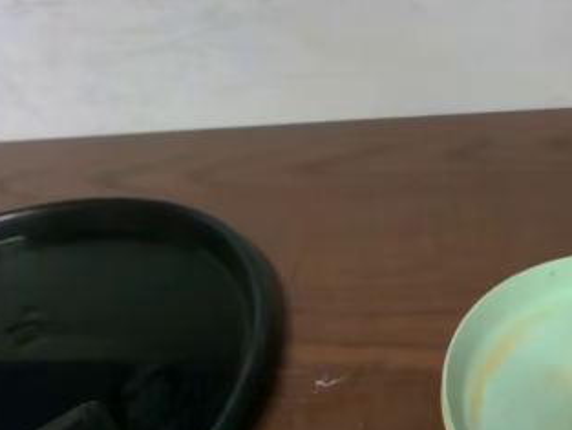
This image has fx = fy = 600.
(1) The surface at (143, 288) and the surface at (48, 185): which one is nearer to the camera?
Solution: surface at (143, 288)
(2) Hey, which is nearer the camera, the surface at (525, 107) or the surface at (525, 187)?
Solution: surface at (525, 187)
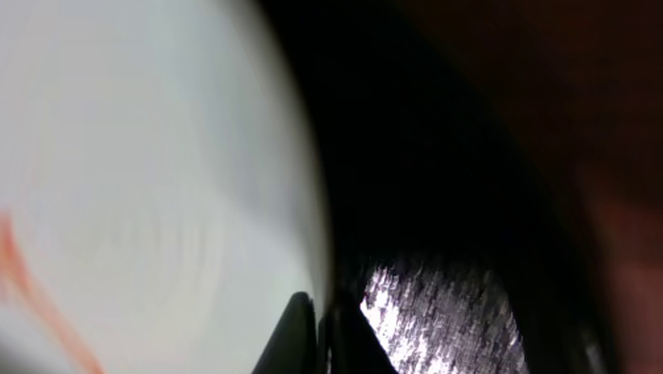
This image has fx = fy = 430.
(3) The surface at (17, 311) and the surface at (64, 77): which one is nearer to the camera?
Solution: surface at (64, 77)
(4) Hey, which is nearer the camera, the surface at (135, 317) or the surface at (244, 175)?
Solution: surface at (244, 175)
